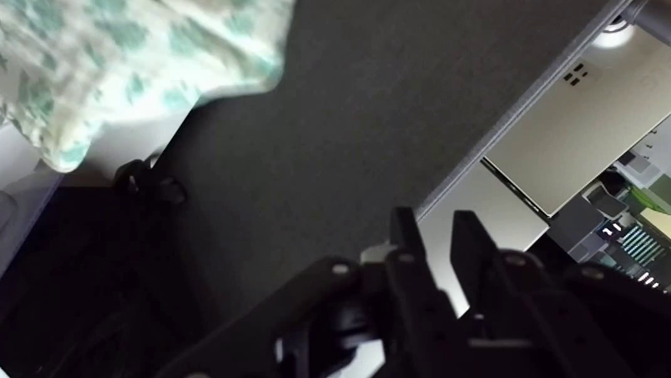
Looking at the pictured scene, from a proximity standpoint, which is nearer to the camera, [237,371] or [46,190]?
[237,371]

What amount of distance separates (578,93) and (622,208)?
499.1cm

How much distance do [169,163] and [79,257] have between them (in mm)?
208

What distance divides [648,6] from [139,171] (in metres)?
0.85

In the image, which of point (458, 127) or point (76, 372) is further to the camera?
point (76, 372)

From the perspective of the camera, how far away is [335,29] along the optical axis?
665mm

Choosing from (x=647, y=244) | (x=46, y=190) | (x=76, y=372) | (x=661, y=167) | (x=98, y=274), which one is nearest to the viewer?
(x=76, y=372)

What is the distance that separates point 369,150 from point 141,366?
0.42m

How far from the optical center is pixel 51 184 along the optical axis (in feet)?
2.40

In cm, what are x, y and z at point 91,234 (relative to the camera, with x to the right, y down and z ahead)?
(-37.3, 7.0, 72.2)

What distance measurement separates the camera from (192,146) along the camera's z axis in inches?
31.12

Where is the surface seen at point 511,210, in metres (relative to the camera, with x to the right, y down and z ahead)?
(0.303, 0.037, 0.783)

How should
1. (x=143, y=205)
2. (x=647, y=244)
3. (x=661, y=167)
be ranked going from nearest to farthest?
(x=143, y=205), (x=661, y=167), (x=647, y=244)

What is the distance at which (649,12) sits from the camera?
2.195ft

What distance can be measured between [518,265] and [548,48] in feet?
1.57

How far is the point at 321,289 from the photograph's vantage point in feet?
0.37

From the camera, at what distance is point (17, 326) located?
68.8 centimetres

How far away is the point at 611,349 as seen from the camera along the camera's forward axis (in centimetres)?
8.5

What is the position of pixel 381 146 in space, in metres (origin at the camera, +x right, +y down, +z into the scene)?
(0.062, -0.056, 0.612)

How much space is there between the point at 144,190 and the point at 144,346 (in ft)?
0.95

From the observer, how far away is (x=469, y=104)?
0.56 metres

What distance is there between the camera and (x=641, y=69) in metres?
0.76

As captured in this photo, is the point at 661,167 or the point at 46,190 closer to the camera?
the point at 46,190
